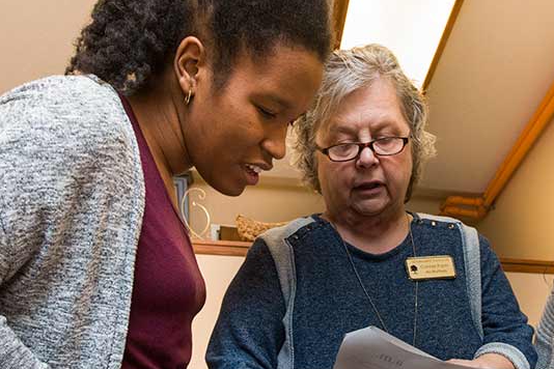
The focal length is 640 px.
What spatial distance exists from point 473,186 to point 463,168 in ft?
0.62

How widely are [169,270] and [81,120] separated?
21cm

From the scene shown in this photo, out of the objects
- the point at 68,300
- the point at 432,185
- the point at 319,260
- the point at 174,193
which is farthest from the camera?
the point at 432,185

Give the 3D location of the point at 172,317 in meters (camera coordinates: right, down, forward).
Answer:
(-0.12, 0.16, 0.80)

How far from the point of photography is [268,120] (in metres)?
0.87

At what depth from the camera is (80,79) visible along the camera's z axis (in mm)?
750

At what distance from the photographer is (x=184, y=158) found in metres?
0.88

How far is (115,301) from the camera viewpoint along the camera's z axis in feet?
2.36

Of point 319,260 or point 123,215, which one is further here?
point 319,260

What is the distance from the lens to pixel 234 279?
1.24 meters

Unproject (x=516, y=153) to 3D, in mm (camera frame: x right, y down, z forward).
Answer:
(1212, -154, 3136)

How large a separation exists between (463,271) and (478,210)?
246cm

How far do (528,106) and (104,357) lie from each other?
2652 mm

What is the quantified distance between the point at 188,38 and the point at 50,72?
2.20 meters

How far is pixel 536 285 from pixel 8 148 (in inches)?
104

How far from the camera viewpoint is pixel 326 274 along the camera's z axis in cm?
120

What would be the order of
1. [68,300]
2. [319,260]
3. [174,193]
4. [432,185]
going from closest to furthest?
[68,300] → [174,193] → [319,260] → [432,185]

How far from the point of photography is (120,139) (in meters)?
0.72

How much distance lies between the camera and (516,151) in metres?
3.14

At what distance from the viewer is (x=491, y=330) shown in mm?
1173

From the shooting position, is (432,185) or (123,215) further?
(432,185)

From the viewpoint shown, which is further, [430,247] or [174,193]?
[430,247]

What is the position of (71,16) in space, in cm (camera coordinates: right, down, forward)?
(-79, -66, 257)
